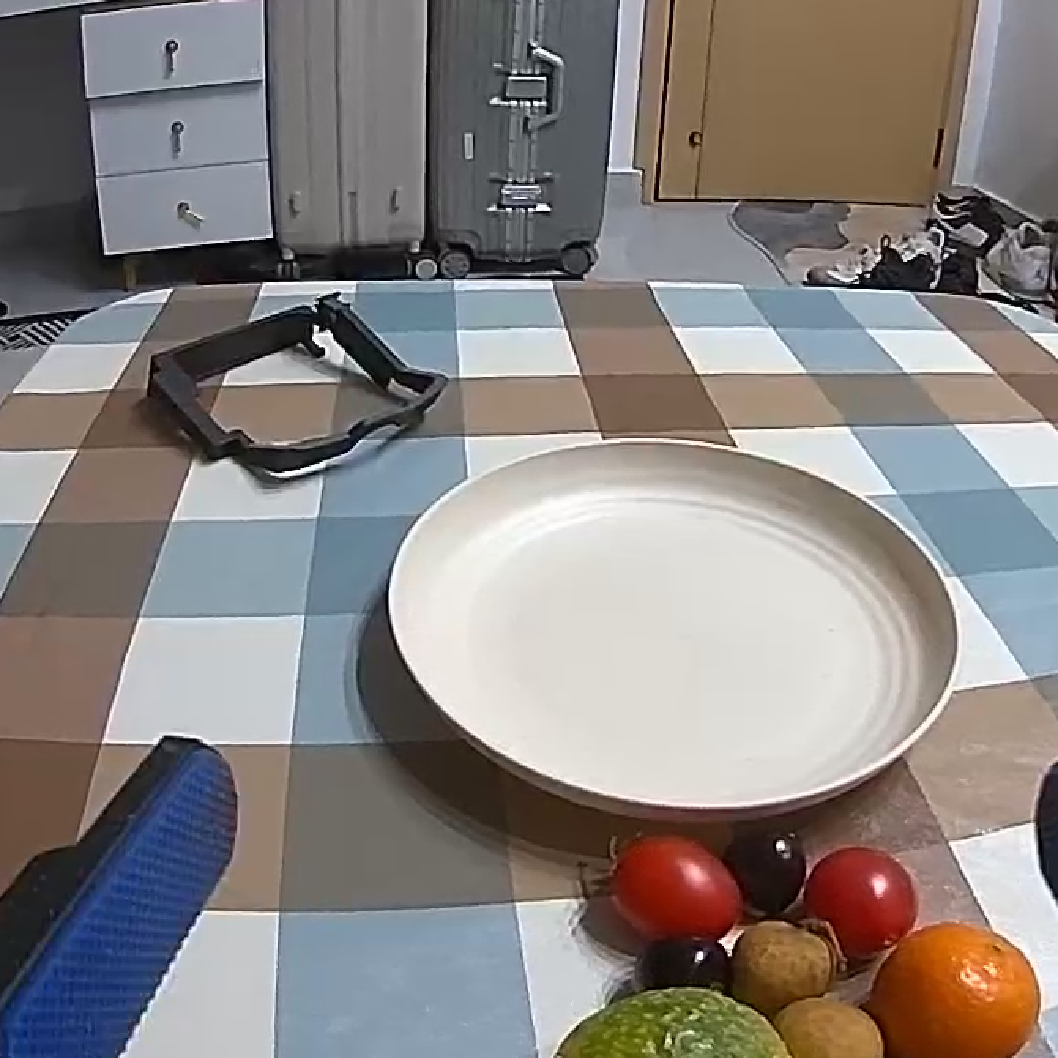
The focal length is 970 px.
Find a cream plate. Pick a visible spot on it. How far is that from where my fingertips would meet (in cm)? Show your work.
Where the fingertips would meet: pixel (631, 724), depth: about 13.1 cm
Cream plate: pixel (661, 628), depth: about 39.3 cm
Ahead = object depth - fingertip depth = 39.3 - 13.1 = 26.2 cm
Right of the fingertips: about 1.2 cm
Down from the fingertips: about 2.9 cm
Distance = sqrt(ahead^2 + right^2 + down^2) = sqrt(26.2^2 + 1.2^2 + 2.9^2) = 26.4 cm
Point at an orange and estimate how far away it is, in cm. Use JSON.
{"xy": [959, 998], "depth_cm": 22.5}
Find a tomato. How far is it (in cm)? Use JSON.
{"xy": [670, 885], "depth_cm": 26.9}
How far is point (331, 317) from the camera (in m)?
0.599
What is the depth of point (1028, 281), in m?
2.451
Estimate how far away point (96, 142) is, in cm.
177.7
